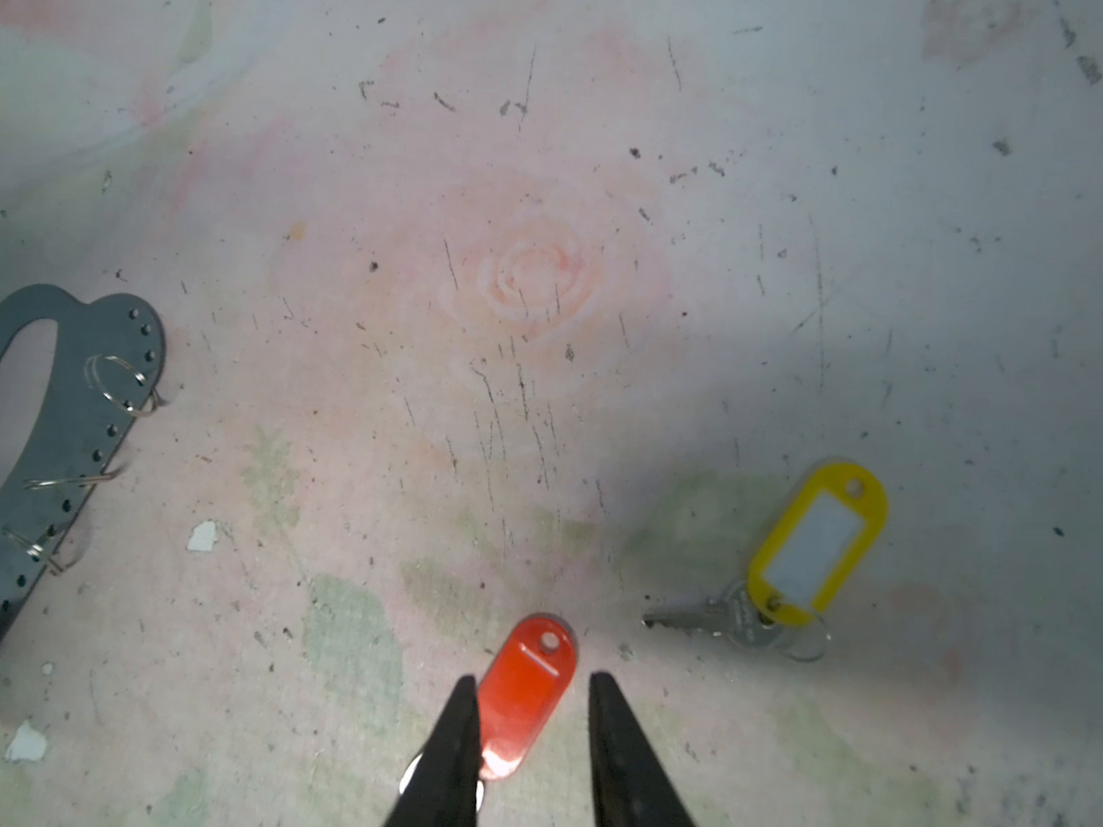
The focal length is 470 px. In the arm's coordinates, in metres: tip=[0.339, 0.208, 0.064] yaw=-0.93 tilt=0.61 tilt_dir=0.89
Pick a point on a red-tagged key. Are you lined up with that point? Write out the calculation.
Red-tagged key: pixel (529, 676)
Where the gripper would land if lowered vertically: (552, 629)
Error right in the image ≈ -0.007 m
Error up in the image ≈ -0.014 m
Image right, in the arm's axes = (cos(yaw), sin(yaw)) = (cos(-0.93), sin(-0.93)) = (0.598, -0.802)
Image up, in the arm's axes = (-sin(yaw), cos(yaw)) = (0.802, 0.598)
Move = error right × image right + error up × image up = -0.007 × (0.598, -0.802) + (-0.014) × (0.802, 0.598) = (-0.015, -0.003) m
Goal = tip + move = (0.339, 0.208) + (-0.015, -0.003) = (0.324, 0.205) m
Distance to move = √((-0.015)² + (-0.003)²) = 0.015 m
Lined up (within 0.02 m)? 0.015 < 0.02, so yes
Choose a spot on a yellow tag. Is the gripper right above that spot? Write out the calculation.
Yellow tag: pixel (832, 521)
Where the gripper would land if lowered vertically: (552, 629)
Error right in the image ≈ 0.082 m
Error up in the image ≈ 0.030 m
Image right, in the arm's axes = (cos(yaw), sin(yaw)) = (cos(-0.93), sin(-0.93)) = (0.598, -0.802)
Image up, in the arm's axes = (-sin(yaw), cos(yaw)) = (0.802, 0.598)
Move = error right × image right + error up × image up = 0.082 × (0.598, -0.802) + 0.030 × (0.802, 0.598) = (0.073, -0.048) m
Goal = tip + move = (0.339, 0.208) + (0.073, -0.048) = (0.412, 0.160) m
Distance to move = √(0.073² + (-0.048)²) = 0.087 m
Lined up (within 0.02 m)? 0.087 ≥ 0.02, so no
